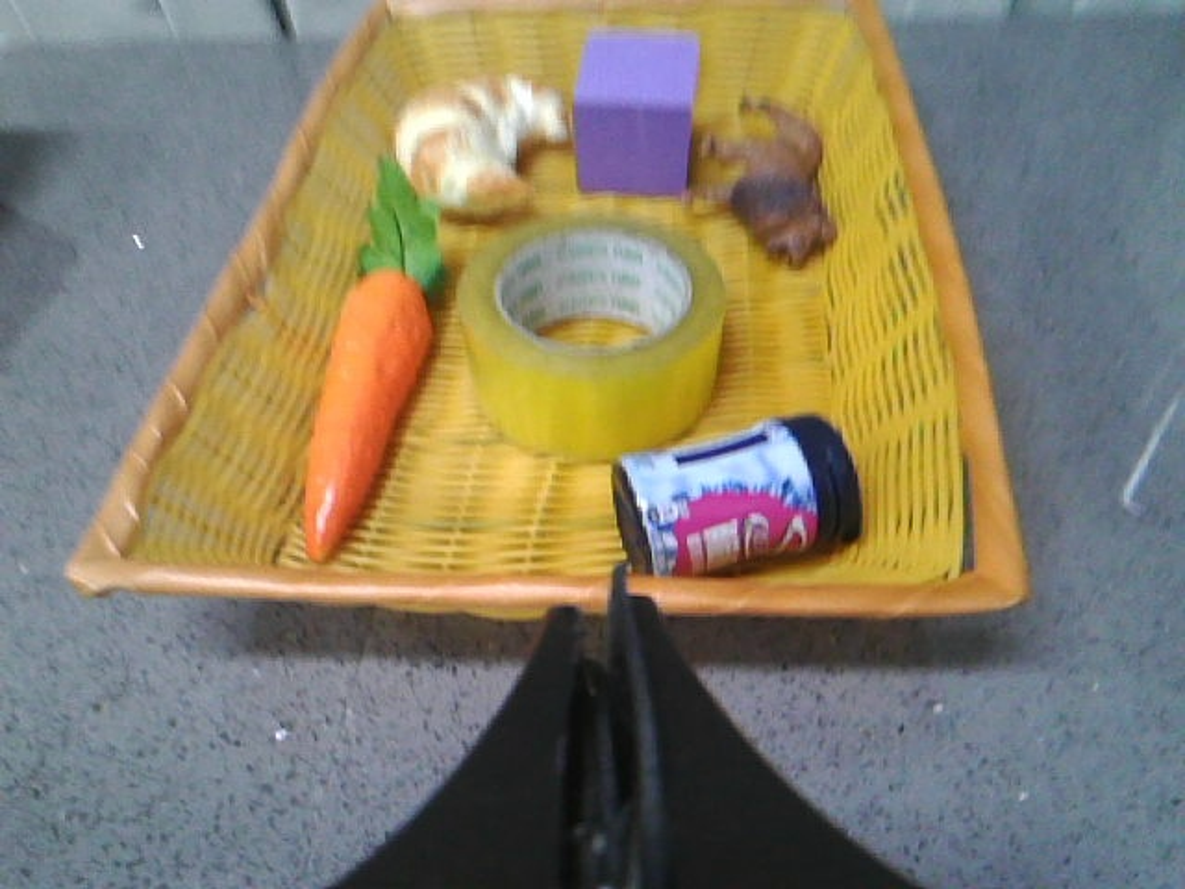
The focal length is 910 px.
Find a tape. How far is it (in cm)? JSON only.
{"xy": [569, 399], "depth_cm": 34.5}
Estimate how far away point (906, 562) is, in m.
0.300
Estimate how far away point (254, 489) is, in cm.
34.4
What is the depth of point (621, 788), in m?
0.096
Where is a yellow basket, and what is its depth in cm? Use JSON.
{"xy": [478, 526], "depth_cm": 35.5}
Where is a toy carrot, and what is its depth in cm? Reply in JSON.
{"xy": [380, 347], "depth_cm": 38.1}
